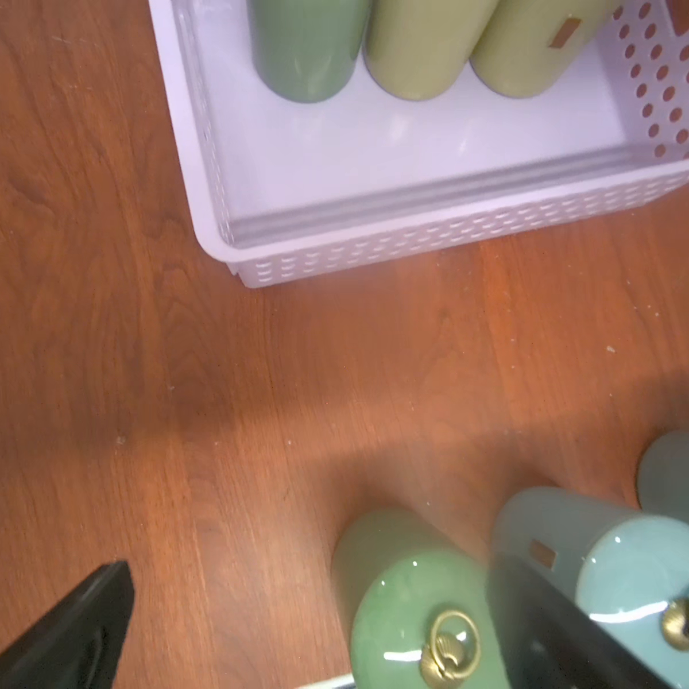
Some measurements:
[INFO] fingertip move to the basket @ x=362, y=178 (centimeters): right 4, up 7, forward 24
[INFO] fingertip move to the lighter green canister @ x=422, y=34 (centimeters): right 7, up 15, forward 24
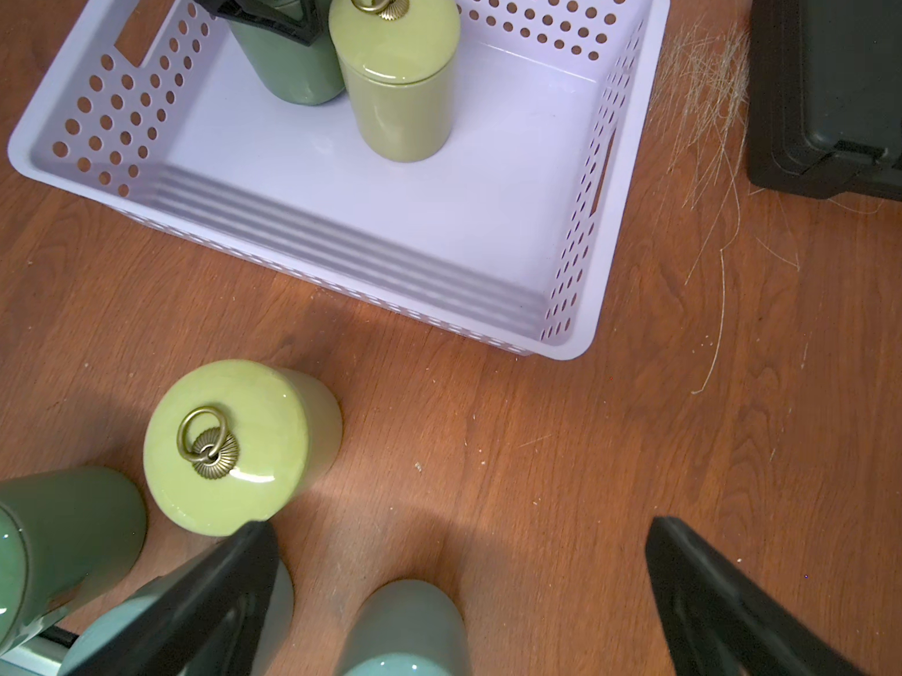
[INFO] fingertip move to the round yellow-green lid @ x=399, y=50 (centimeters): left 4, up 12, forward 21
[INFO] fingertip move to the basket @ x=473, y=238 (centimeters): right 0, up 1, forward 24
